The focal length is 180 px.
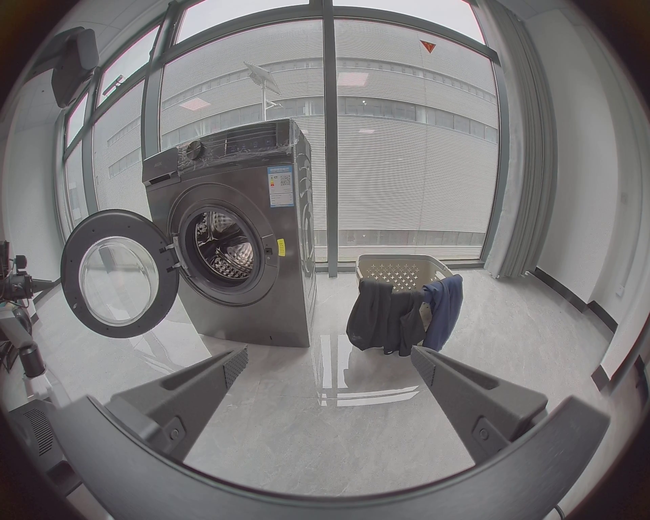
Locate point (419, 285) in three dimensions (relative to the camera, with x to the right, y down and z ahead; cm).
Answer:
(46.6, 12.6, 80.1)

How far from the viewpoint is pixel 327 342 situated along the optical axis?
0.757m

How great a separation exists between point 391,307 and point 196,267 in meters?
0.723

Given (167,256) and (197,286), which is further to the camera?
(197,286)

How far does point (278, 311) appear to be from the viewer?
2.046ft

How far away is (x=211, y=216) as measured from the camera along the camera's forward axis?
2.572 ft

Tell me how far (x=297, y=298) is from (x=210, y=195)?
43.4 centimetres

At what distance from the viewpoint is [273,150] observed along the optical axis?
38.9 cm

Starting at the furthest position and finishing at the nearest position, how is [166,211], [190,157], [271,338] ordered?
[271,338] > [166,211] > [190,157]

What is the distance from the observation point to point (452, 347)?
2.144ft

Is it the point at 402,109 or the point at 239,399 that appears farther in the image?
the point at 402,109

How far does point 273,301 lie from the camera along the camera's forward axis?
1.977 ft

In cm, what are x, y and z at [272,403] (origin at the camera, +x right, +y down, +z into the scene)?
(-18.3, 50.0, 49.4)

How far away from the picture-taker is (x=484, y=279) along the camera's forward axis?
3.748ft

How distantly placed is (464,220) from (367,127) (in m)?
1.088

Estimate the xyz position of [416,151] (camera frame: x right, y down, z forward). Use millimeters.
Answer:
(646, -769, 1046)

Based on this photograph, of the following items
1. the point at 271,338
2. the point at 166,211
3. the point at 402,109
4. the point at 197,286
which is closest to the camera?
the point at 166,211

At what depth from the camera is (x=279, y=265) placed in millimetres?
541

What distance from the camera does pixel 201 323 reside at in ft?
2.283

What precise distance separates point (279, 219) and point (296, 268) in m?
0.158

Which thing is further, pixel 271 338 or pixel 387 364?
pixel 271 338

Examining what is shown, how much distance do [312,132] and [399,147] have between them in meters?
0.605

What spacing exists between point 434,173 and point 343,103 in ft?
2.666
